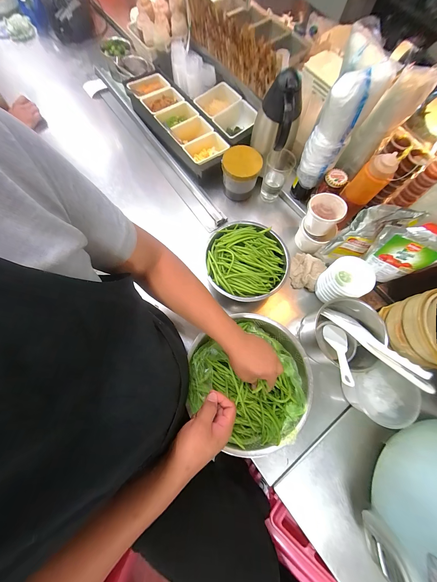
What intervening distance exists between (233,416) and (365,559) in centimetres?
47.5

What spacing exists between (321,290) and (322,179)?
1.087 ft

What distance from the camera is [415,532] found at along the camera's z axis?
367 mm

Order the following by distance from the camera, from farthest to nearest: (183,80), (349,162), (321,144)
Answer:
(183,80)
(349,162)
(321,144)

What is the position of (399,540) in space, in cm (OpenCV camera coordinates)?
(33.4, 46.1, 38.7)

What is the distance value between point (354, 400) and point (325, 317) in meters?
0.220

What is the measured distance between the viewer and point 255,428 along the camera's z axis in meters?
0.487

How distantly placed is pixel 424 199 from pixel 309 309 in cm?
39.4

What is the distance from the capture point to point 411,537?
0.369m

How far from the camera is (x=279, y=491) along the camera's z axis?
501 mm

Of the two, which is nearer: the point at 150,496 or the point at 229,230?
the point at 150,496

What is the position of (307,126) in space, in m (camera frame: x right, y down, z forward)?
(0.302, -0.561, 0.711)

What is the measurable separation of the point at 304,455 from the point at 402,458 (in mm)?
203

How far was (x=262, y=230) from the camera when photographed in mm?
602

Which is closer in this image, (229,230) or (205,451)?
(205,451)

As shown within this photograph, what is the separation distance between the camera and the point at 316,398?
66.0 centimetres

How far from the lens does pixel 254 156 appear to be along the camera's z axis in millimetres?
658

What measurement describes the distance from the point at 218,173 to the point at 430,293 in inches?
30.06

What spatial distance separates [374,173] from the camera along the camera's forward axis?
0.501 meters

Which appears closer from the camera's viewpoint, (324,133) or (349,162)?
(324,133)

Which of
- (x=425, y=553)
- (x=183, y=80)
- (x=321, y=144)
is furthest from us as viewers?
(x=183, y=80)

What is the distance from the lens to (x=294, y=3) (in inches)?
43.03

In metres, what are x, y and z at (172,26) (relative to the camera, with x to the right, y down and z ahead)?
(-0.153, -0.885, 0.699)
